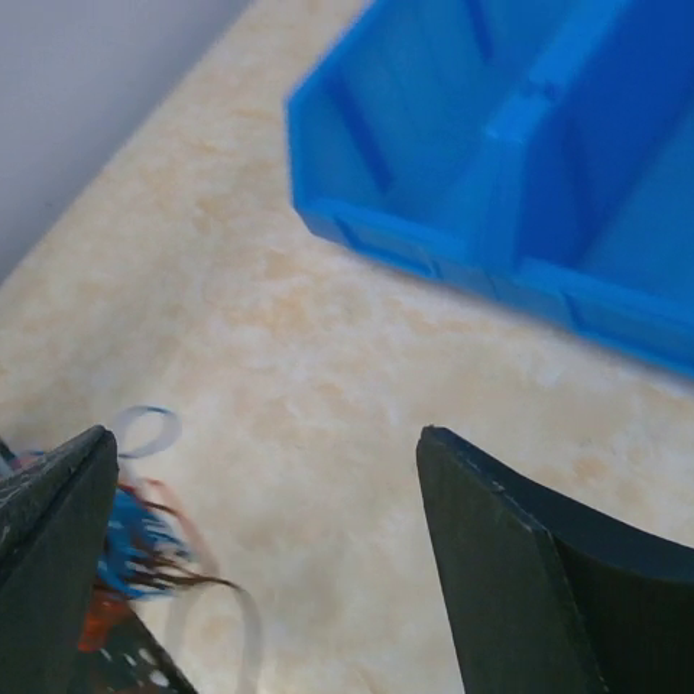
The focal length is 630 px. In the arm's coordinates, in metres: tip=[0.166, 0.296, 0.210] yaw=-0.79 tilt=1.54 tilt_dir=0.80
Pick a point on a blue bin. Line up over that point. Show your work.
Blue bin: at (612, 159)
Going straight down, the gripper lands at: (468, 631)
Gap right in the picture: about 0.129 m
Gap up in the picture: about 0.211 m
Picture right, in the arm's axes = (cos(yaw), sin(yaw)) = (cos(-0.79), sin(-0.79)) = (0.704, -0.710)
Picture up, in the arm's axes = (-sin(yaw), cos(yaw)) = (0.710, 0.704)
Move = gap right * picture right + gap up * picture up = 0.129 * (0.704, -0.710) + 0.211 * (0.710, 0.704) = (0.241, 0.057) m
Goal = tip + move = (0.166, 0.296) + (0.241, 0.057) = (0.407, 0.353) m
Length of the move = sqrt(0.241^2 + 0.057^2) = 0.248 m
Lined up before moving (within 0.02 m)? 0.248 >= 0.02, so no
